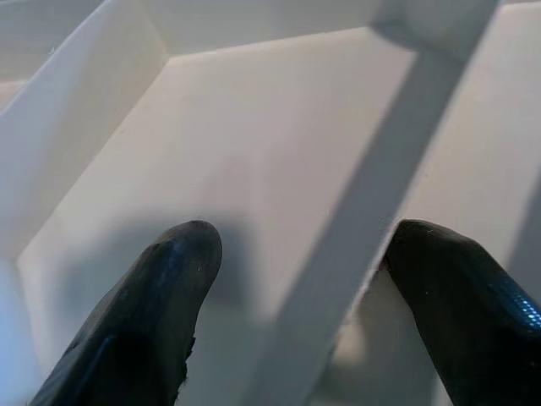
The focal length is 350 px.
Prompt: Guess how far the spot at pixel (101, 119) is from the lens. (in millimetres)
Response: I'd say 173mm.

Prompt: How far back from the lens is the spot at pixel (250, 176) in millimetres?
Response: I'd say 132mm.

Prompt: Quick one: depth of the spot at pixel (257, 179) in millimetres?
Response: Looks like 131mm.

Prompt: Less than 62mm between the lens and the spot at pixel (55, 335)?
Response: no

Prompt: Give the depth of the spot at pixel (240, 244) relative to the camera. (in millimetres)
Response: I'd estimate 122mm.

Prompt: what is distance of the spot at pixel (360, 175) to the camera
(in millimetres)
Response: I'd estimate 118mm.

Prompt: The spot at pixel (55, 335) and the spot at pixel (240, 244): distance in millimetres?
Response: About 76mm, straight-line.

